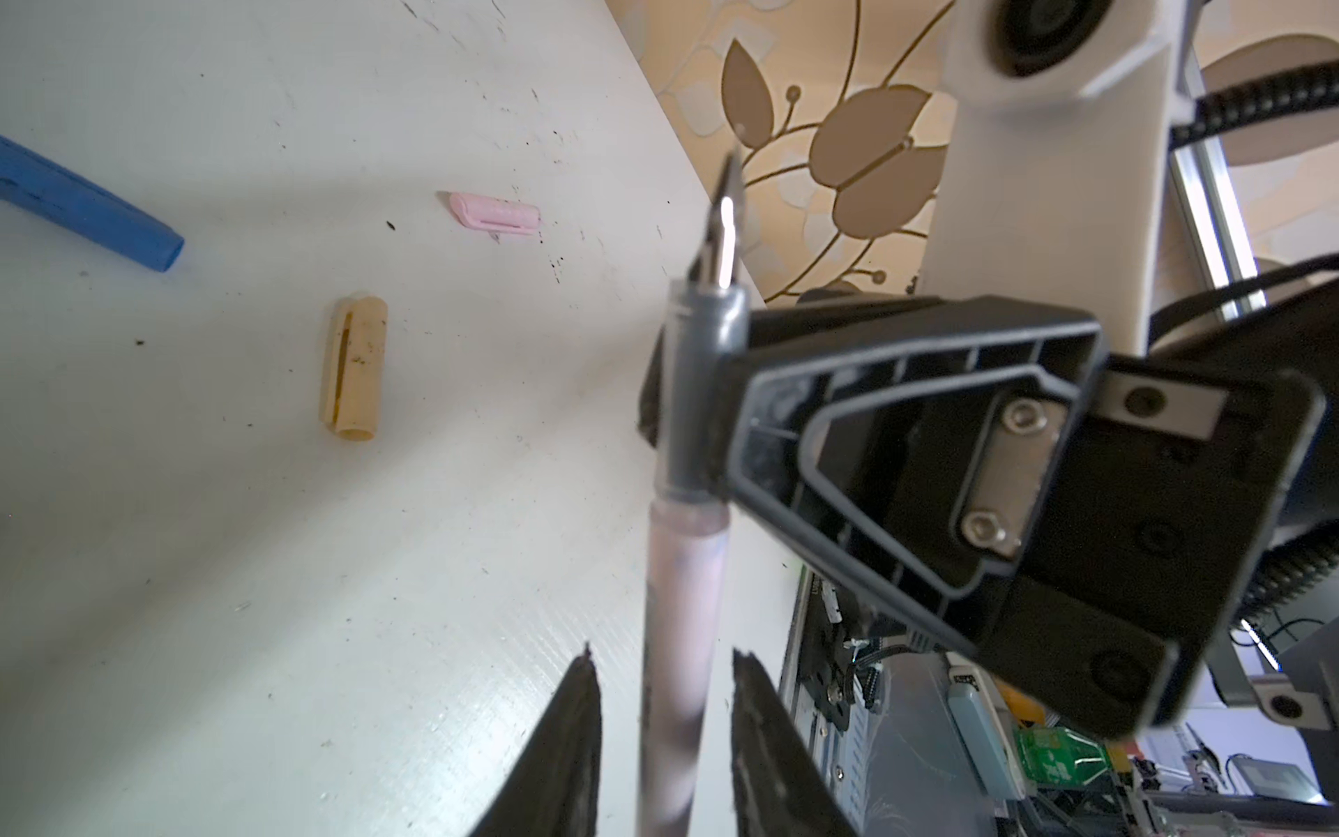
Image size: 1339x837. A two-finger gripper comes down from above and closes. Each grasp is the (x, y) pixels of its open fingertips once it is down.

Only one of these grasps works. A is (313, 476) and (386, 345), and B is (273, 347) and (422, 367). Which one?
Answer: B

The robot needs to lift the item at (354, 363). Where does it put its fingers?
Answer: [[349, 468], [356, 278]]

